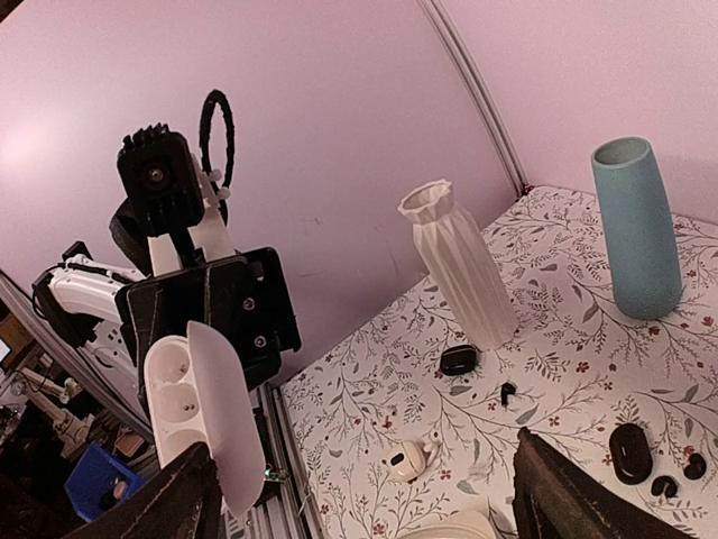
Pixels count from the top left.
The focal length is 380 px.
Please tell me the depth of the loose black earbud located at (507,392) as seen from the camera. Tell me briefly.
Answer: That's 43.9 cm.
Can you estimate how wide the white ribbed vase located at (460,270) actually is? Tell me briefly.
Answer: Looks like 7.8 cm.
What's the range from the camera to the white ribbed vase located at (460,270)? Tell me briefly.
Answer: 44.8 cm.
